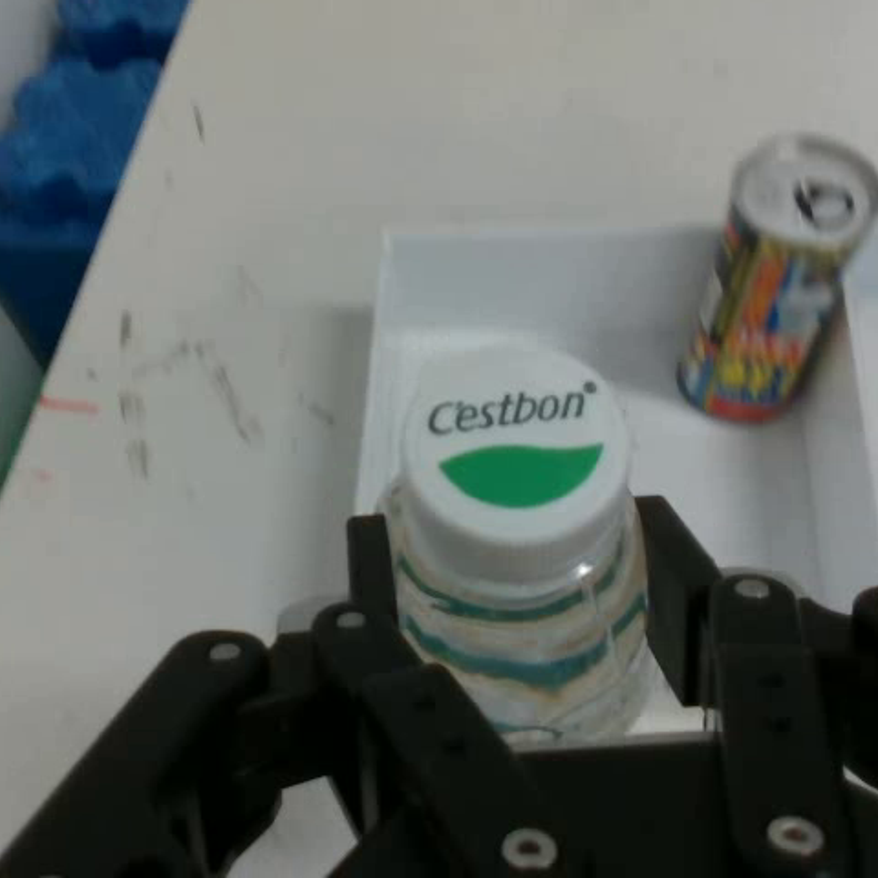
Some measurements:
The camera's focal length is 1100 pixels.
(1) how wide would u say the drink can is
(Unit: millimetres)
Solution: 50 mm.
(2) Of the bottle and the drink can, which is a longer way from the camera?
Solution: The drink can.
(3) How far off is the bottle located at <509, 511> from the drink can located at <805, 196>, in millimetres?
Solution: 310 mm.
